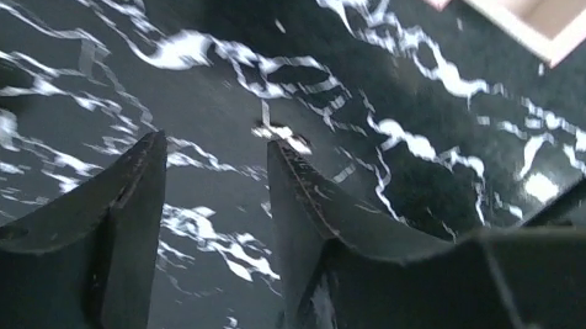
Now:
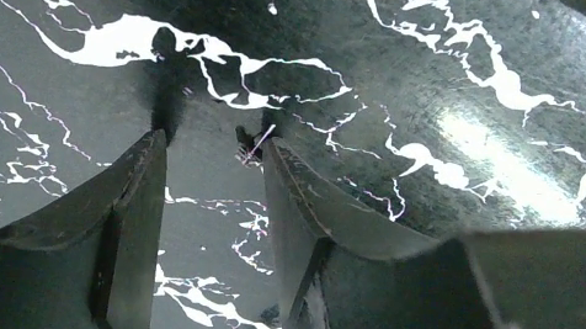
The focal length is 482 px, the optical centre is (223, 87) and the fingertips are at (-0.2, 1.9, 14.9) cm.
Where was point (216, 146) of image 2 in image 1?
[247, 124]
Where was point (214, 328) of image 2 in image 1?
[253, 282]
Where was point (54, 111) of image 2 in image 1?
[140, 100]
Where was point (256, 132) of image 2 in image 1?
[275, 114]
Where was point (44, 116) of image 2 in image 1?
[133, 104]
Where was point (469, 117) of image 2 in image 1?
[426, 101]
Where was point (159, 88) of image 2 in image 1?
[207, 82]
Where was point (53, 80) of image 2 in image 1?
[140, 78]
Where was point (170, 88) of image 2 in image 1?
[215, 82]
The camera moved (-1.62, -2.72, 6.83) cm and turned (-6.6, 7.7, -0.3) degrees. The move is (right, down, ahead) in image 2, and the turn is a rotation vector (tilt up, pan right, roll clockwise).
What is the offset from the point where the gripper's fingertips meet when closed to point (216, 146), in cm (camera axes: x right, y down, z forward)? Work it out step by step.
Match in image 1: (247, 124)
Lens distortion: small
Corrected for the turn = (247, 124) rotated by (6.6, -7.7, 0.3) degrees = (182, 68)
Parallax in y = 68 − 146 = -78 px
Pixels from centre = 68 − 87 = -19 px
Depth = (focal length × move down − pixels from centre × move ahead) / parallax = (482 × (-2.72) − (-19) × 6.83) / (-78) = (-1311.04 − (-129.77)) / (-78) = -1181.27 / (-78) = 15.1 cm
Right of the camera = (x − centre x) × depth / focal length = (216 − 223) × 15.1 / 482 = -0.2 cm
Down from the camera = (y − centre y) × depth / focal length = (146 − 87) × 15.1 / 482 = 1.8 cm
Offset = (right, down, depth) − fingertips = (-0.2, 1.8, 15.1) − (-0.2, 1.9, 14.9) = (0.0, -0.1, 0.2) cm
Between the fingers? yes
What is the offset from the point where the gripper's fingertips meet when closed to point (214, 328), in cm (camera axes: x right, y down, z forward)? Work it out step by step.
Match in image 1: (253, 282)
Lens distortion: small
Corrected for the turn = (253, 282) rotated by (6.6, -7.7, 0.3) degrees = (187, 220)
Parallax in y = 220 − 328 = -108 px
Pixels from centre = 220 − 87 = 133 px
Depth = (focal length × move down − pixels from centre × move ahead) / parallax = (482 × (-2.72) − 133 × 6.83) / (-108) = (-1311.04 − 908.39) / (-108) = -2219.43 / (-108) = 20.6 cm
Right of the camera = (x − centre x) × depth / focal length = (214 − 223) × 20.6 / 482 = -0.4 cm
Down from the camera = (y − centre y) × depth / focal length = (328 − 87) × 20.6 / 482 = 10.3 cm
Offset = (right, down, depth) − fingertips = (-0.4, 10.3, 20.6) − (-0.2, 1.9, 14.9) = (-0.2, 8.4, 5.7) cm
Between the fingers? no
